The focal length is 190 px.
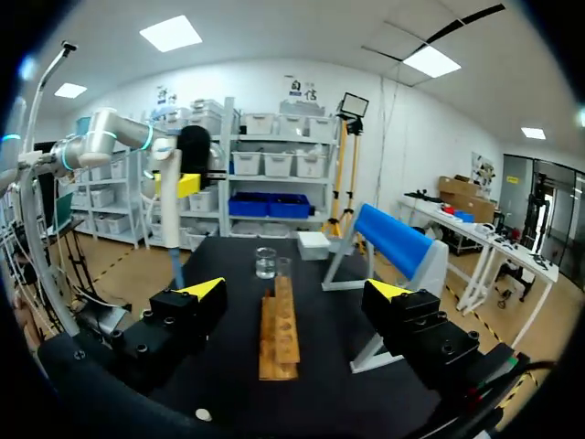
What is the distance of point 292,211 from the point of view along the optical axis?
1962mm

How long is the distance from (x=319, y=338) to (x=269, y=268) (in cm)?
27.4

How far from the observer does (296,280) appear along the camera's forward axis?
584 millimetres

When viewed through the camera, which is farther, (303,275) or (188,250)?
(188,250)

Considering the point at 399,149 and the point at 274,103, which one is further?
the point at 399,149

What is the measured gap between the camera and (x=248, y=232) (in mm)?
2194

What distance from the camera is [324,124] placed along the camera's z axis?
1829mm

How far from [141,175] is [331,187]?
8.105 ft

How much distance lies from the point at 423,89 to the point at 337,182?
2427 mm

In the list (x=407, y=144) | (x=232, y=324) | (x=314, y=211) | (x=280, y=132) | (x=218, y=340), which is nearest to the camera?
(x=218, y=340)

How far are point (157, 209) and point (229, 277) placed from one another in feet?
6.53

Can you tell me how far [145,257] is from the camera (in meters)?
1.81

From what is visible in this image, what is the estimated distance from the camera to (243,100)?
84.80 inches

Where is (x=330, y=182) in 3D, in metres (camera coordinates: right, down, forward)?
(0.358, -0.327, 2.003)

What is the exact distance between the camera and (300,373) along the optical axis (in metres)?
0.27

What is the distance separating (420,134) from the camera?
2.48 m

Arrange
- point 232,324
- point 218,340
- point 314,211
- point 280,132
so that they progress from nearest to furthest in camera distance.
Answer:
point 218,340 < point 232,324 < point 280,132 < point 314,211

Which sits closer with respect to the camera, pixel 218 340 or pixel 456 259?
pixel 218 340

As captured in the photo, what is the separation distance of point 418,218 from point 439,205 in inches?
39.32

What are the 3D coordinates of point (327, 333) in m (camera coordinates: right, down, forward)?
(0.071, 0.271, 0.372)

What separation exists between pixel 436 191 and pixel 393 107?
5.361 ft

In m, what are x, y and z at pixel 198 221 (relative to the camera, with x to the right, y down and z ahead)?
(-1.226, 0.105, 2.205)

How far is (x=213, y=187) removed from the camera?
2164 mm
